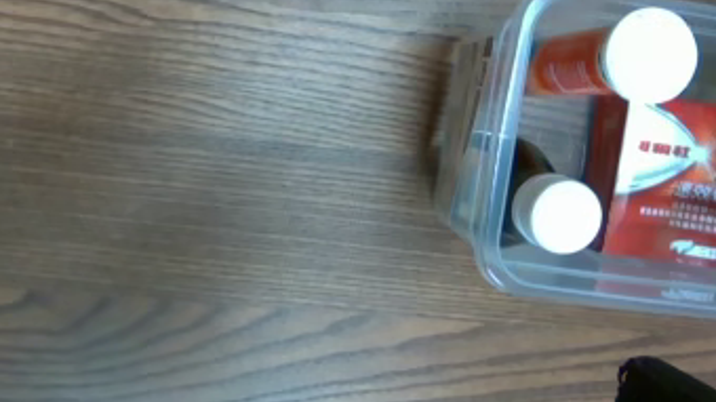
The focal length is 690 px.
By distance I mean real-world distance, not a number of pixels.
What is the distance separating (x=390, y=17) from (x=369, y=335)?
17.7cm

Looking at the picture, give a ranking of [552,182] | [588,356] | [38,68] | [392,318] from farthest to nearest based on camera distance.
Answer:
[588,356] → [392,318] → [38,68] → [552,182]

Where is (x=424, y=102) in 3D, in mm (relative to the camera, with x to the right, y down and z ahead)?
(36, -55, 381)

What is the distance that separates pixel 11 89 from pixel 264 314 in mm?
179

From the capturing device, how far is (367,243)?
1.267ft

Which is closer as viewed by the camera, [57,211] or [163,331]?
[57,211]

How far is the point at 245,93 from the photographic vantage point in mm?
358

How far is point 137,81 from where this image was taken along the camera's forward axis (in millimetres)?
344

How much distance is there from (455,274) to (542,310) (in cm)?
5.8

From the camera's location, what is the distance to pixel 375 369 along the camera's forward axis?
0.399 m

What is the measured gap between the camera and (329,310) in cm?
38.7

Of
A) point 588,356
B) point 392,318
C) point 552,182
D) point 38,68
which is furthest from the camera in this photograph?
point 588,356

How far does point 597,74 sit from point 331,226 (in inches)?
6.71

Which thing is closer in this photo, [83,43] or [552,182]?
[552,182]

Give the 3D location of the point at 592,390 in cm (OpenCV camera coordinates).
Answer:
(13.7, 11.1, 43.2)

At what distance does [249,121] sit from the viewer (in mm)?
361

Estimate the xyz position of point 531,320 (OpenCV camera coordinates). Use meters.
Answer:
(0.099, 0.068, 0.416)

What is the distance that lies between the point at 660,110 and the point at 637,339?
144 mm

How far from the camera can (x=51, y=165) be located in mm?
341

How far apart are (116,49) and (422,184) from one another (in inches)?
7.11

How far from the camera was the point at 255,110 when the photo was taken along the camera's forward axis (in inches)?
14.19

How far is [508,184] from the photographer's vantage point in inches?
12.55
